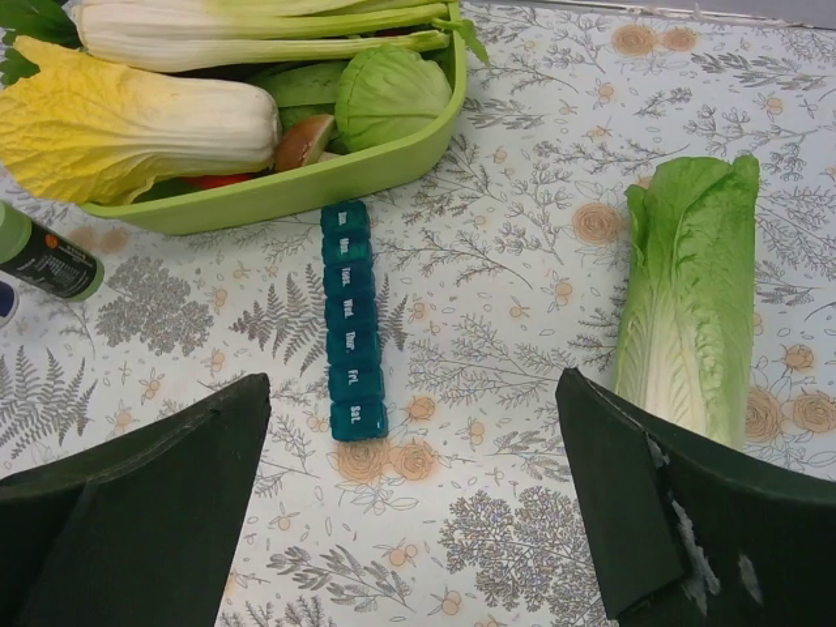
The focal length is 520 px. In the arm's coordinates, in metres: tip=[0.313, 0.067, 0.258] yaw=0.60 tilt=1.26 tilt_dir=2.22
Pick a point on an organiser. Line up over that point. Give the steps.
Organiser: pixel (353, 345)
Spot straight below the gripper: (473, 470)
Error right in the image ≈ -0.086 m
Error up in the image ≈ 0.092 m
Image right, in the arm's axes = (cos(yaw), sin(yaw)) = (cos(0.60), sin(0.60)) = (0.825, 0.565)
Image up, in the arm's axes = (-sin(yaw), cos(yaw)) = (-0.565, 0.825)
Move = error right * image right + error up * image up = -0.086 * (0.825, 0.565) + 0.092 * (-0.565, 0.825) = (-0.123, 0.027) m
Goal = tip + move = (0.313, 0.067) + (-0.123, 0.027) = (0.190, 0.094) m
Distance to move = sqrt((-0.123)^2 + 0.027^2) = 0.126 m
Lined up already (within 0.02 m)? 0.126 >= 0.02, so no
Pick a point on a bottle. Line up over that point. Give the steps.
Bottle: pixel (35, 255)
Spot straight below the gripper: (473, 470)
Error right in the image ≈ -0.348 m
Error up in the image ≈ 0.169 m
Image right, in the arm's axes = (cos(yaw), sin(yaw)) = (cos(0.60), sin(0.60)) = (0.825, 0.565)
Image up, in the arm's axes = (-sin(yaw), cos(yaw)) = (-0.565, 0.825)
Move = error right * image right + error up * image up = -0.348 * (0.825, 0.565) + 0.169 * (-0.565, 0.825) = (-0.383, -0.057) m
Goal = tip + move = (0.313, 0.067) + (-0.383, -0.057) = (-0.070, 0.010) m
Distance to move = sqrt((-0.383)^2 + (-0.057)^2) = 0.387 m
Lined up already (within 0.02 m)? 0.387 >= 0.02, so no
